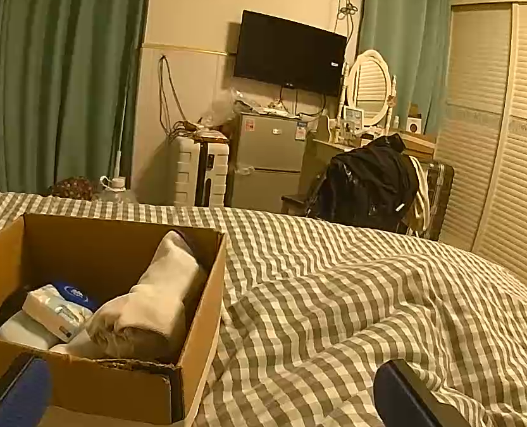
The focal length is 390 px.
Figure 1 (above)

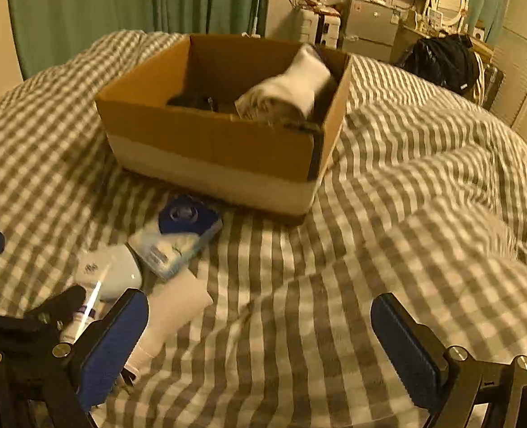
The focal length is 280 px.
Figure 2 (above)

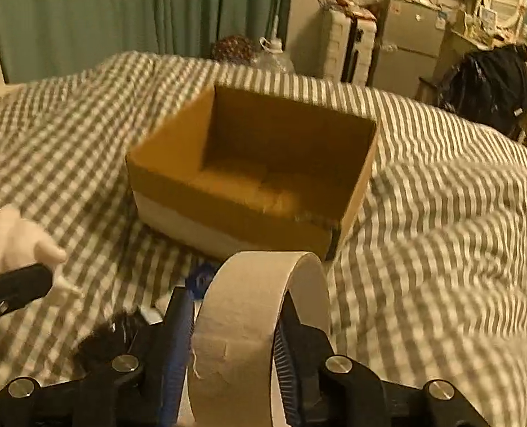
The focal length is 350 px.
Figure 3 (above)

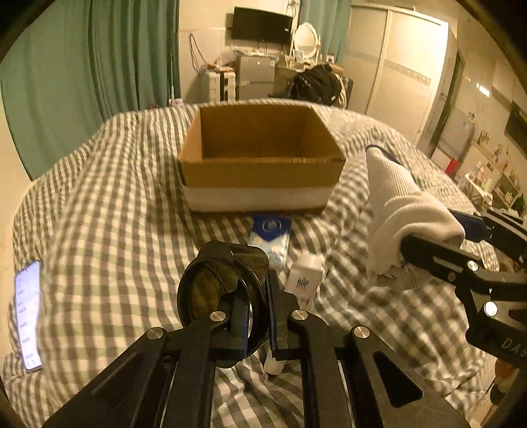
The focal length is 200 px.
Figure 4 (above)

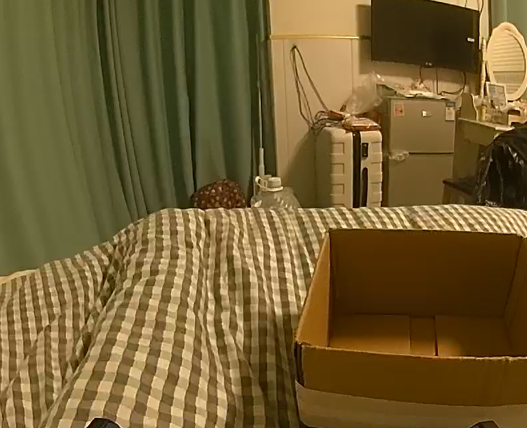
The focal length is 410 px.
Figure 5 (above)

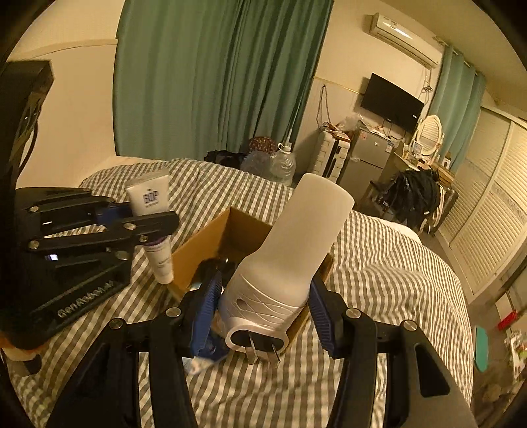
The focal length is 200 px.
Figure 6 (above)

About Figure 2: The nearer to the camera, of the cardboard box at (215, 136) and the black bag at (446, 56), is the cardboard box.
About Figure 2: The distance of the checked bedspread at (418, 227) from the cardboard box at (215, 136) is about 0.16 meters.
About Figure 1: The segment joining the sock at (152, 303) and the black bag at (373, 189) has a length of 1.35 meters.
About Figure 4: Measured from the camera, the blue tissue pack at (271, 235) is 0.27 meters away.
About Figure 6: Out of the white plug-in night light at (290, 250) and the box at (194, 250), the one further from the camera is the box.
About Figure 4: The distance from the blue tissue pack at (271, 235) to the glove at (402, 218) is 0.18 meters.
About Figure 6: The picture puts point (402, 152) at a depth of 1.78 meters.
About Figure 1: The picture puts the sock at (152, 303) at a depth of 0.28 meters.
